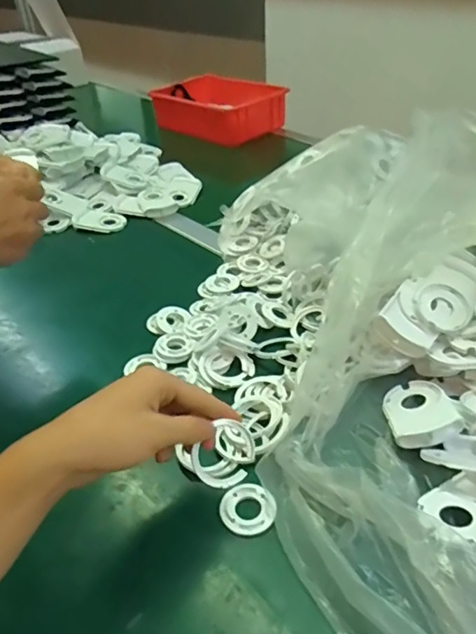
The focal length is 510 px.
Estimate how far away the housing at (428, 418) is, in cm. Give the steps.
Opposite edges: (390, 427), (453, 402)
Physical size: about 6.3 cm
Size in the image = sqrt((453 - 390)^2 + (427 - 402)^2) = 68 px
Depth = focal length * physical size / size in the image = 510 * 6.3 / 68 = 47.2 cm
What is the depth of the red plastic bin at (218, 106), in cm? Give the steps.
Opposite edges: (149, 96), (285, 118)
Physical size: about 34.6 cm
Size in the image = sqrt((285 - 149)^2 + (118 - 96)^2) = 138 px
Depth = focal length * physical size / size in the image = 510 * 34.6 / 138 = 127.9 cm
